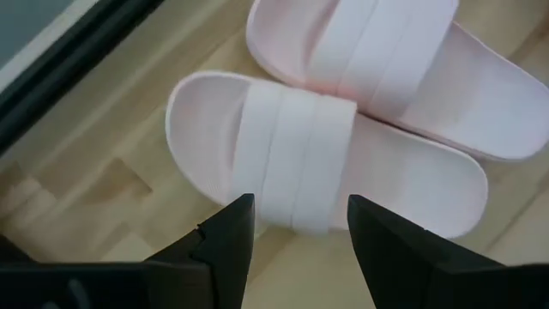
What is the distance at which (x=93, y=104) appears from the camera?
0.210 metres

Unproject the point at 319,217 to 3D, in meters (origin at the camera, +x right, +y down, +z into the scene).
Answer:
(0.027, 0.039, 0.179)

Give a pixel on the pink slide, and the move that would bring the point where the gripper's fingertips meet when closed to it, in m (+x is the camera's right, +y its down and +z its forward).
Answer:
(322, 159), offset (0.018, -0.018, 0.065)

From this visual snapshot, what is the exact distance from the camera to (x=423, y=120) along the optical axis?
8.26 inches

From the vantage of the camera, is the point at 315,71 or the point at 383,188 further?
the point at 383,188

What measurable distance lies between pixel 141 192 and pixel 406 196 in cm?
20.9

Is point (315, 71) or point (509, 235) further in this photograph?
point (509, 235)

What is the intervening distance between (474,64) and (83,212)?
32.8cm

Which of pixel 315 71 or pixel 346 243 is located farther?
pixel 346 243

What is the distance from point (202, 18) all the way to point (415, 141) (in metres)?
0.191

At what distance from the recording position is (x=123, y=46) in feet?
0.687

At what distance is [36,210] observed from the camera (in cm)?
21.2

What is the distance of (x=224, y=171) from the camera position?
226 mm

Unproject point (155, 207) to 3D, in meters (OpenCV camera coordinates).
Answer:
(-0.098, 0.040, 0.223)

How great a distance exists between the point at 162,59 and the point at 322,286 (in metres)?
0.231

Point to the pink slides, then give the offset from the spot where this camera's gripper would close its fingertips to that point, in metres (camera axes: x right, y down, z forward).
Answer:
(326, 136), offset (0.021, -0.032, 0.064)

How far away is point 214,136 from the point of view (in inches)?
8.74

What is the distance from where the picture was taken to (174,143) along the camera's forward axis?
21.7 centimetres

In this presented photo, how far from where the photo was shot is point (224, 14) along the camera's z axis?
0.215 metres
